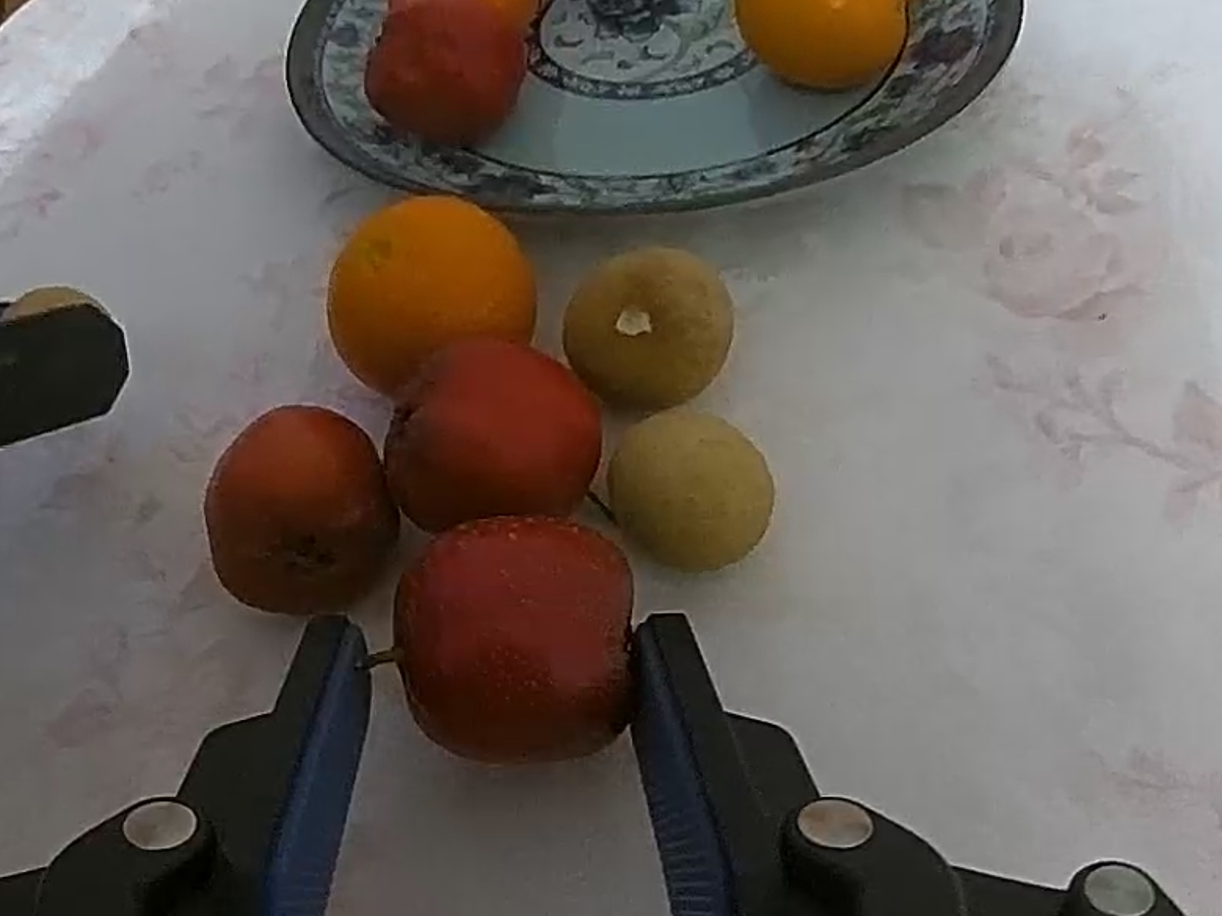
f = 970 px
Input: Looking at the picture, would you say the plate near (x=974, y=49) is left or right of the red apple?
Output: right
Input: I need the image direction: is the plate near (x=974, y=49) up or down from the red apple in this shot?
Output: up
Input: To reach the red apple, which is stationary, would the plate near (x=974, y=49) move closer to the camera or farther from the camera?
Output: closer
Input: Would the red apple be narrow enough for fingers opened to 1.4 cm? Answer yes or no.
Output: no
